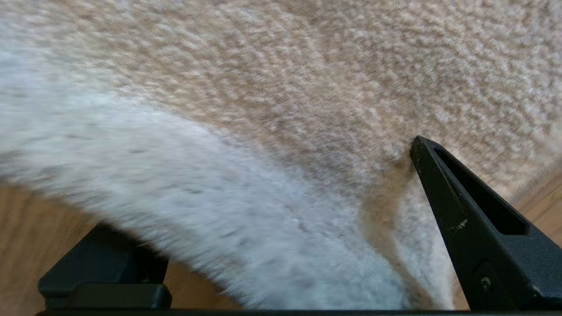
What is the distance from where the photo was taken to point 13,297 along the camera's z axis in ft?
0.564

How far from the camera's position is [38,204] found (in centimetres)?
15.3

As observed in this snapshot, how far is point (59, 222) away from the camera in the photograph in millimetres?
158

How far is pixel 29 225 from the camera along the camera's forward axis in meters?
0.157

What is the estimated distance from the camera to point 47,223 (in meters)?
0.158

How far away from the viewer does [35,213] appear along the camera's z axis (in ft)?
0.508
